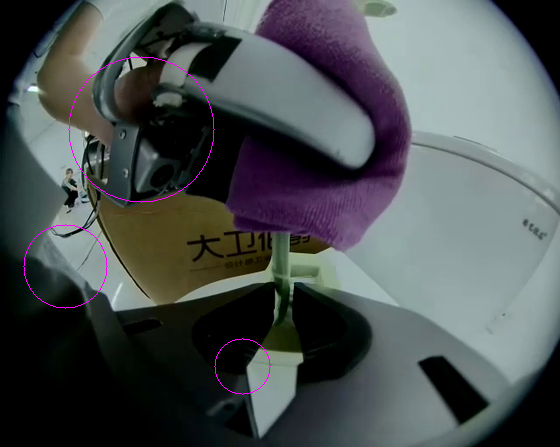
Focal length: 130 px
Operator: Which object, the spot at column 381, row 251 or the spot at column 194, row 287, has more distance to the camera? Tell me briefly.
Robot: That's the spot at column 194, row 287.
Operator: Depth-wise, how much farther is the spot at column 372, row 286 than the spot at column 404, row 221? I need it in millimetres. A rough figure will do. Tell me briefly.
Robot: The spot at column 372, row 286 sits 30 millimeters further back.
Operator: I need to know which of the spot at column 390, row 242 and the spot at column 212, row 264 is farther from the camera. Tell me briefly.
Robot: The farther one is the spot at column 212, row 264.
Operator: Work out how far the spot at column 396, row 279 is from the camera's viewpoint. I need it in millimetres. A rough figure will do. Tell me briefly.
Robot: Roughly 209 millimeters.
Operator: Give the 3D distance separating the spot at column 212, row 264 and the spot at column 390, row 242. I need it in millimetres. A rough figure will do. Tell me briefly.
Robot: My estimate is 422 millimeters.
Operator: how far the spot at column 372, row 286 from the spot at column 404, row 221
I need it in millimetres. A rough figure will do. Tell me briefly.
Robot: About 145 millimeters apart.
